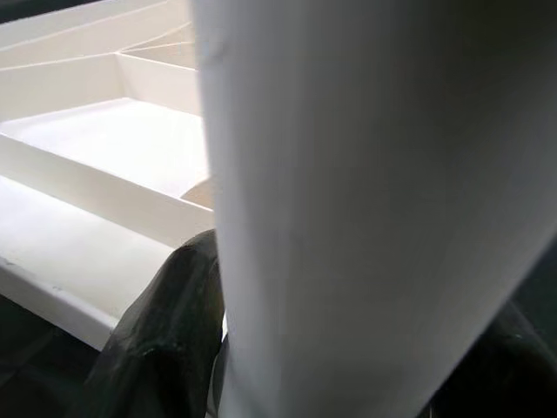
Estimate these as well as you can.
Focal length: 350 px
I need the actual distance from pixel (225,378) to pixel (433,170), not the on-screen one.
2.2 in.

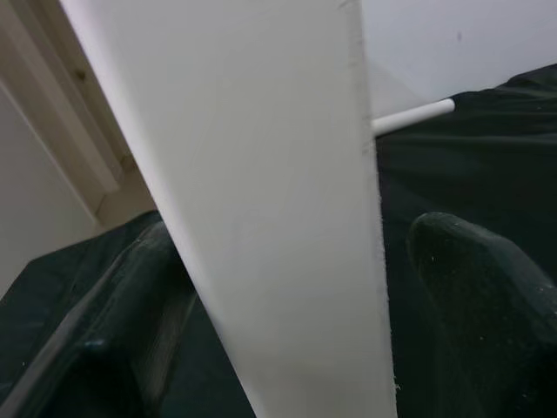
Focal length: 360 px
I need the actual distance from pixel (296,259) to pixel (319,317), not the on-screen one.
0.6 in.

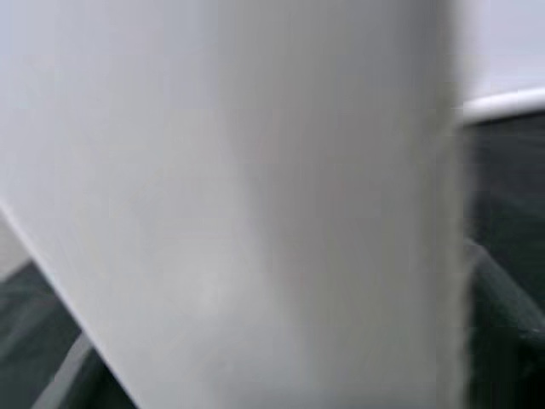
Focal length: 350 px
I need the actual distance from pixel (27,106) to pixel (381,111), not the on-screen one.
1.7 in.

